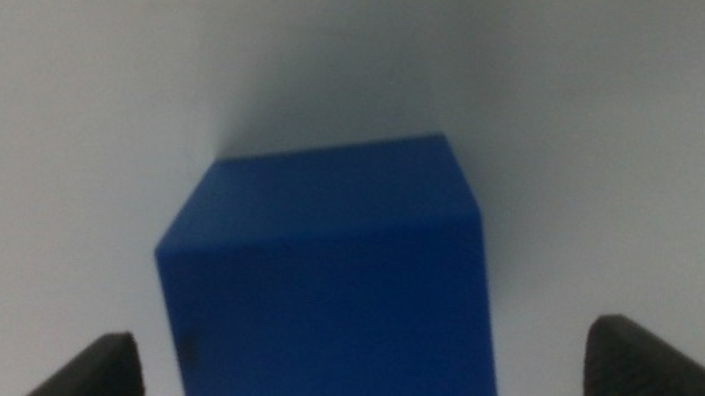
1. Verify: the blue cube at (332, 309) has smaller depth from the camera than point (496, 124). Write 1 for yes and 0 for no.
1
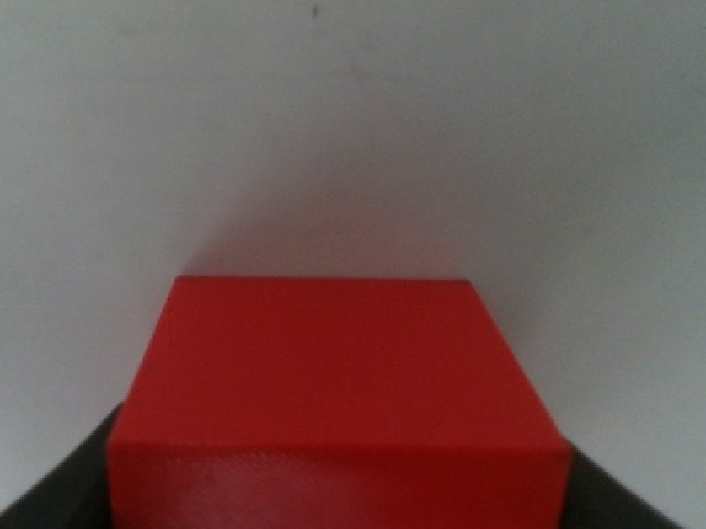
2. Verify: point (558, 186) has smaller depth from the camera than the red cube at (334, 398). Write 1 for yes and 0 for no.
0
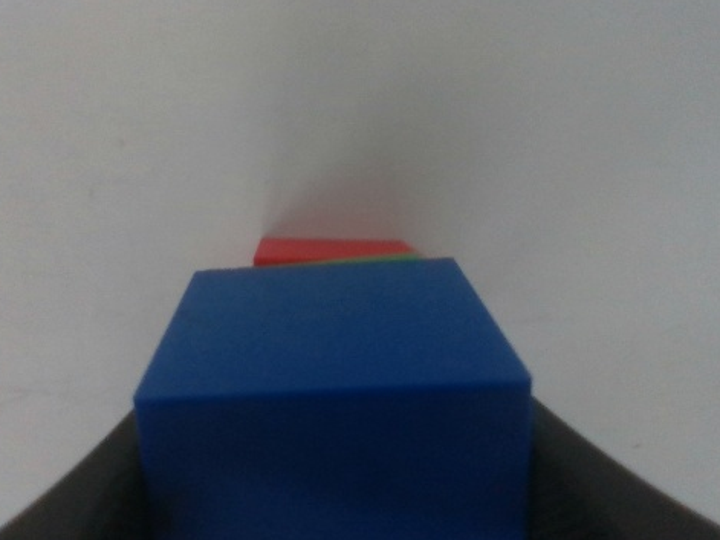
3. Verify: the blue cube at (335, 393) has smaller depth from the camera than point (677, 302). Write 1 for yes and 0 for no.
1
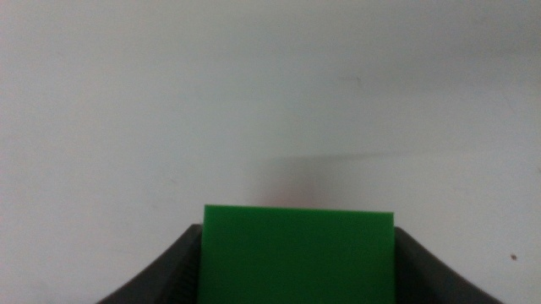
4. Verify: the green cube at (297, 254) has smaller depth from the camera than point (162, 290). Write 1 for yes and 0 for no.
0
